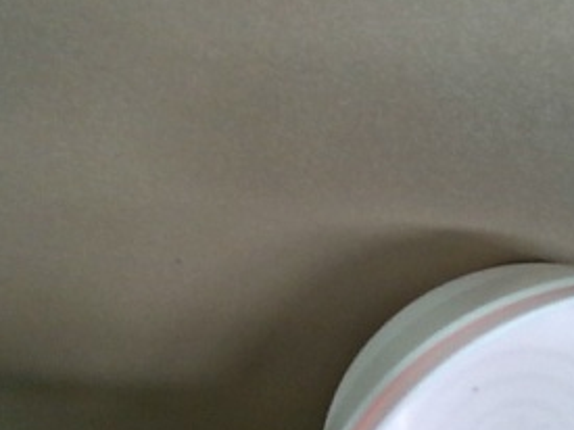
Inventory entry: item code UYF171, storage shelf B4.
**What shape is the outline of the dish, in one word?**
Round

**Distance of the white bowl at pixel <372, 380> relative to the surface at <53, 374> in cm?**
7.2cm

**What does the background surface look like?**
It is a plain, dull brownish-grey surface with soft shadows on it.

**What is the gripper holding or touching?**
No gripper is visible in the photo, and nothing can be seen being held.

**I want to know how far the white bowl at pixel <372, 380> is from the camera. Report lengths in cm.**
16.4cm

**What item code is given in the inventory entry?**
UYF171

